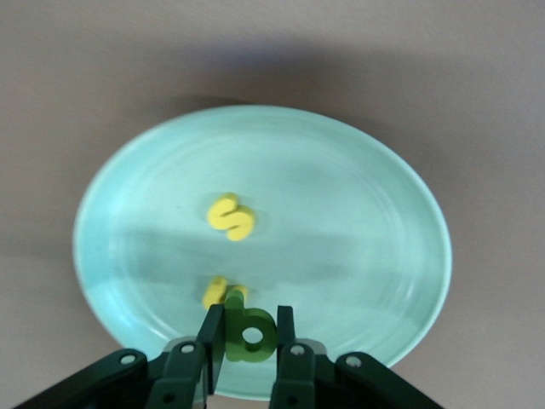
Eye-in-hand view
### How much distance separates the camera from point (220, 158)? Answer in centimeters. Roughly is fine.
16 cm

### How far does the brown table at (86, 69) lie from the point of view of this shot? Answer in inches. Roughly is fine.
6 in

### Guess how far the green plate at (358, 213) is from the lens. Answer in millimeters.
177 mm

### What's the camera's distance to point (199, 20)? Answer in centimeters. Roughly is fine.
14 cm

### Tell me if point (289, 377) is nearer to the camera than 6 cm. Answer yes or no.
no

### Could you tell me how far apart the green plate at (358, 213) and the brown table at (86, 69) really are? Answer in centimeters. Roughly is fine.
15 cm

